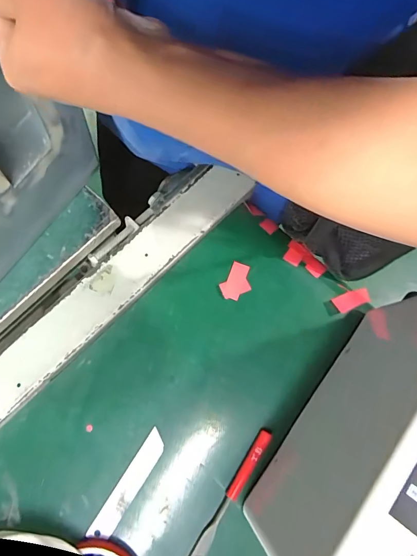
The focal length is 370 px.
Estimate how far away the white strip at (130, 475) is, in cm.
30.9
